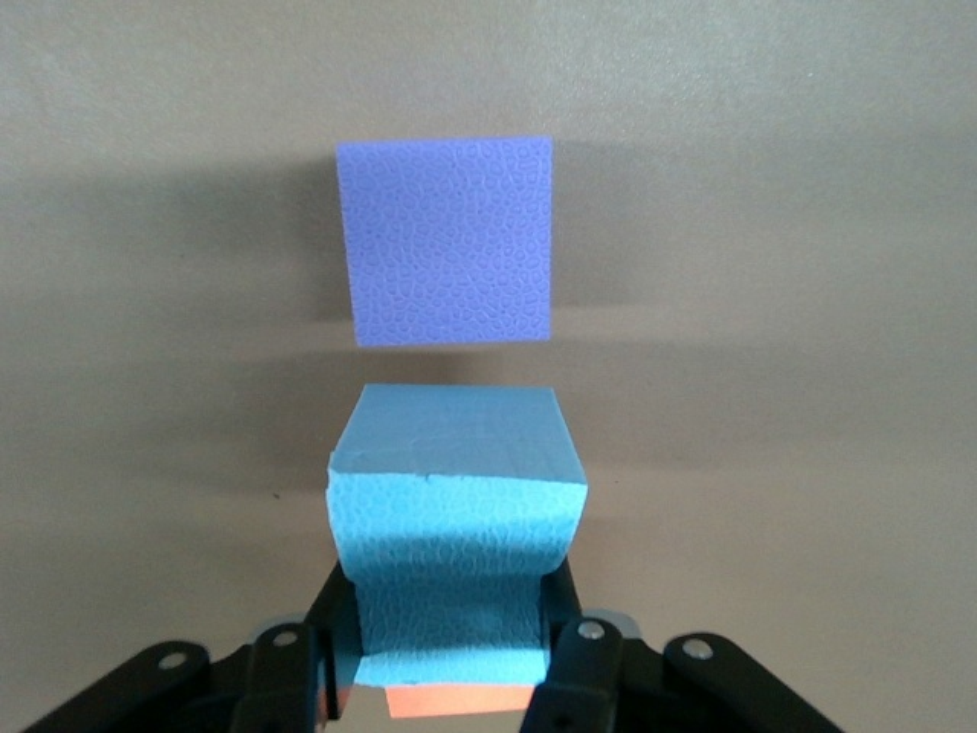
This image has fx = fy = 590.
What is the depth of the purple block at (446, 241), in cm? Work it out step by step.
Physical span: about 5.9 cm
Opposite edges: (345, 245), (549, 238)
Apparent span = sqrt((549 - 345)^2 + (245 - 238)^2) = 204 px
Depth = focal length * physical span / apparent span = 590 * 5.9 / 204 = 17.1 cm
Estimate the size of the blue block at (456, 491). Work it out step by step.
Physical span: about 7.7 cm
Opposite edges: (456, 387), (456, 681)
Apparent span = 681 - 387 = 294 px
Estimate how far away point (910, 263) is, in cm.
23.5
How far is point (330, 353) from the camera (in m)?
0.246
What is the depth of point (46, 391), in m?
0.248
